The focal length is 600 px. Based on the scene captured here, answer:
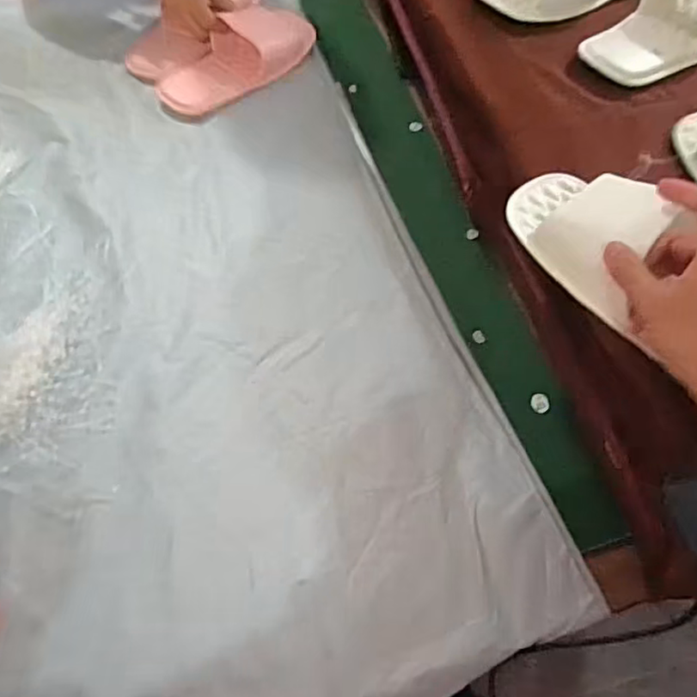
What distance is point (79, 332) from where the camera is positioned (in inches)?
22.24

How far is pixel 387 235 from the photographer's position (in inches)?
25.01

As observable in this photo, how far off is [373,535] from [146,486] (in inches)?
7.49

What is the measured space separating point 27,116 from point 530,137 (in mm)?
570

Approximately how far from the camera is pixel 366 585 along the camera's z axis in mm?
455

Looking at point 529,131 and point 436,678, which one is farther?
point 529,131

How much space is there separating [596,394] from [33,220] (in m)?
0.578

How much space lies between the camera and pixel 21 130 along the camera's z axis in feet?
2.346

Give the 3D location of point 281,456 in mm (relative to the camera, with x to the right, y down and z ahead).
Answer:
(-56, 93, 507)

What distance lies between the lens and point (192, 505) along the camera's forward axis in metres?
0.487

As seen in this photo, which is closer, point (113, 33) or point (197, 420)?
point (197, 420)

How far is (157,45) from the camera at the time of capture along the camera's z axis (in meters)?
0.794

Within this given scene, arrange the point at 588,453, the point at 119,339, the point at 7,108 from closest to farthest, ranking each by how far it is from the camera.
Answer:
the point at 588,453, the point at 119,339, the point at 7,108

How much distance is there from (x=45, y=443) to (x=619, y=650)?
96.6 centimetres

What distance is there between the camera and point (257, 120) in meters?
0.736

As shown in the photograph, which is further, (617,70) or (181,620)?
(617,70)

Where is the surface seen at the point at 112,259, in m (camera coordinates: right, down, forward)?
(-0.234, -0.087, 0.617)

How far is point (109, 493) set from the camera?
49.3 centimetres

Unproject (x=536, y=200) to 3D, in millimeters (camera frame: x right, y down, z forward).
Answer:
(163, -127, 516)

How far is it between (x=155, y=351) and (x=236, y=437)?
0.390ft

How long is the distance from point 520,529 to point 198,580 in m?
0.258

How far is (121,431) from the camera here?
0.524 m

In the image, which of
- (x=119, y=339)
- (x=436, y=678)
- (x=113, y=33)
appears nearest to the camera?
(x=436, y=678)
